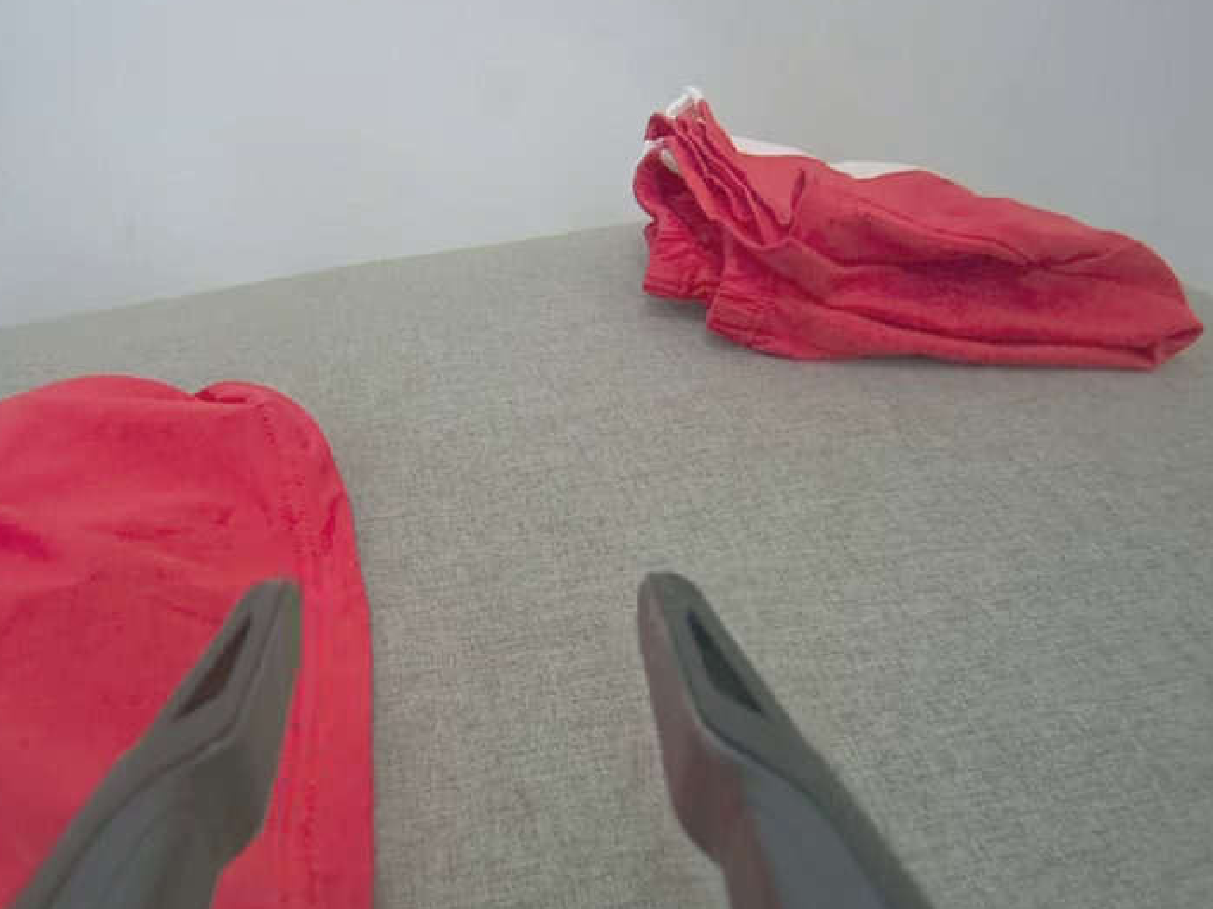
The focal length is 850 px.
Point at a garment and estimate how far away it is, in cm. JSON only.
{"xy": [848, 259], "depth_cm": 27.0}
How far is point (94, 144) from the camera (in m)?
0.525
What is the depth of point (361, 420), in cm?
28.0
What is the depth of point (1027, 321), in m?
0.273
